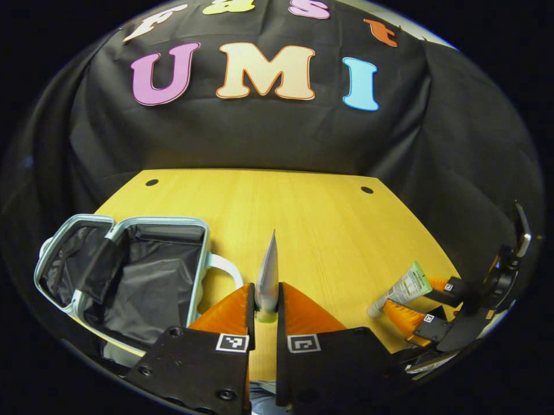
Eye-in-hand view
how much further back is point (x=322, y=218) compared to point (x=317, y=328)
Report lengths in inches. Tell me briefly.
by 16.5 in

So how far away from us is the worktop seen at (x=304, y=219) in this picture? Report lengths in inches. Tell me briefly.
Approximately 19.1 in.

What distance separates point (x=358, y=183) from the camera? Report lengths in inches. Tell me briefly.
Maybe 28.1 in.

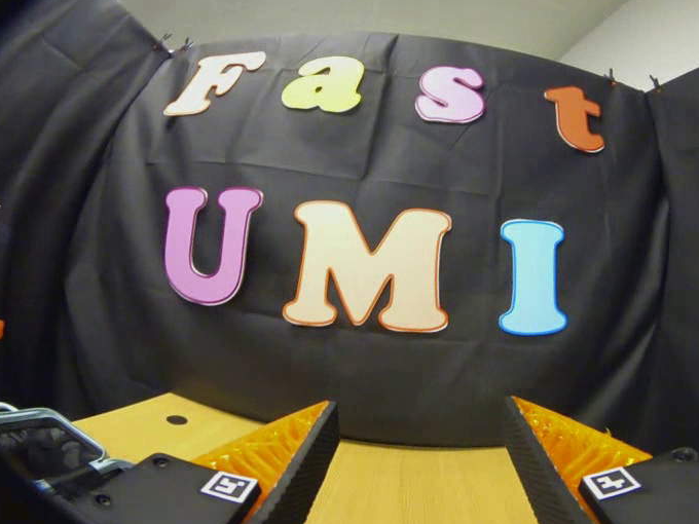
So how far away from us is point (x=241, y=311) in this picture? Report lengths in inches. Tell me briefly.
Approximately 28.7 in.

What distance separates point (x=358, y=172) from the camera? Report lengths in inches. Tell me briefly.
Maybe 29.4 in.

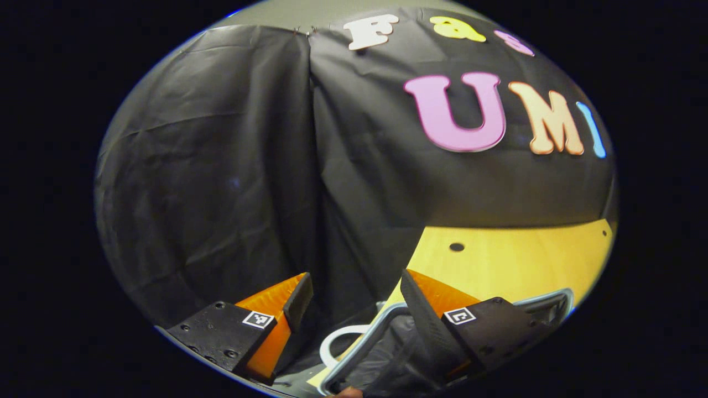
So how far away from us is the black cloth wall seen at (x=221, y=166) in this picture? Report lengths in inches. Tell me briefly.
Approximately 16.2 in.

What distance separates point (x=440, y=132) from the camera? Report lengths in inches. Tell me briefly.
Maybe 18.6 in.

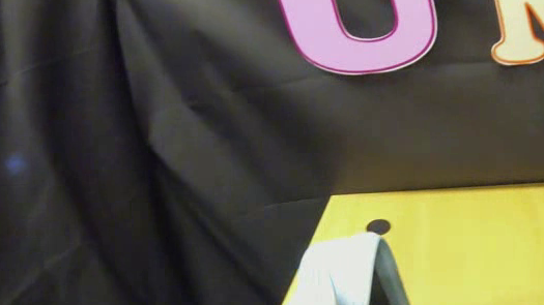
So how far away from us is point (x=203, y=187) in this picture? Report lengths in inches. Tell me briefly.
Approximately 33.4 in.

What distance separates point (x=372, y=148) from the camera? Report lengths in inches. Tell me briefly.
Maybe 27.3 in.

